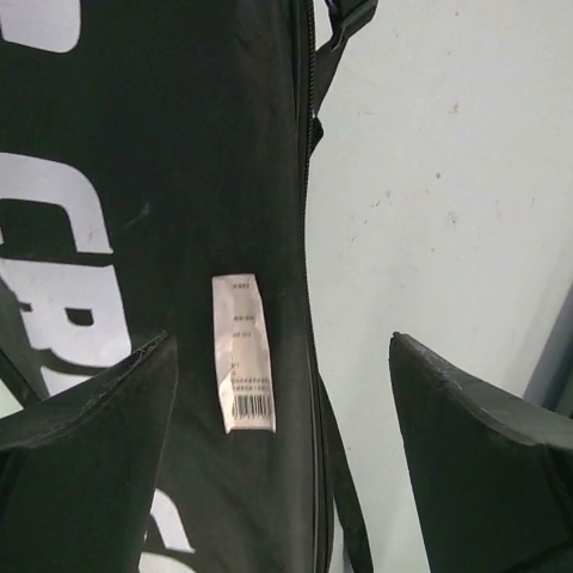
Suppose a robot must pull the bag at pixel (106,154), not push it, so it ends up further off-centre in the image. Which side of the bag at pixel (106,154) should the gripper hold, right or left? left
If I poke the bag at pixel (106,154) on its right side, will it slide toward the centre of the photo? no
